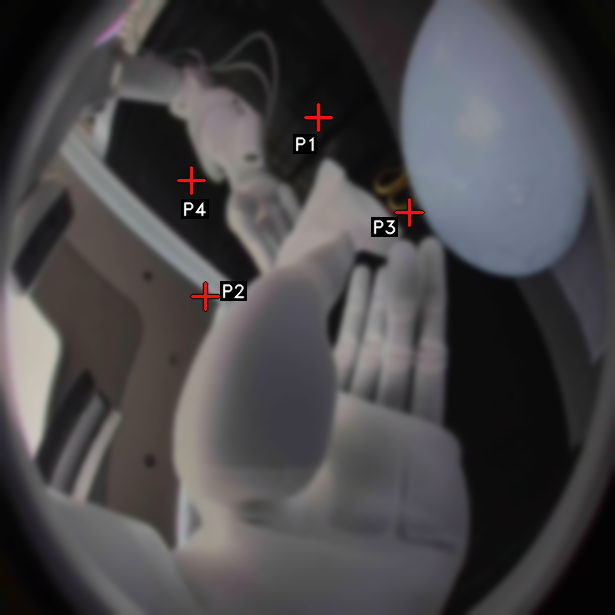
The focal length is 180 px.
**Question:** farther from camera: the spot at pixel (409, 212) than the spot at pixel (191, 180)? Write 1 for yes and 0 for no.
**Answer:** 0

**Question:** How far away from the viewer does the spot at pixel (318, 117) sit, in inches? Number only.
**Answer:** 30.7

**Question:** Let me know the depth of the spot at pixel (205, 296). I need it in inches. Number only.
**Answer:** 52.7

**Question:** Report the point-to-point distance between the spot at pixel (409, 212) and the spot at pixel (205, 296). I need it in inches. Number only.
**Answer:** 59.5

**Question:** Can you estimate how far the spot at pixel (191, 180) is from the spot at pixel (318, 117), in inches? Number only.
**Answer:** 36.1

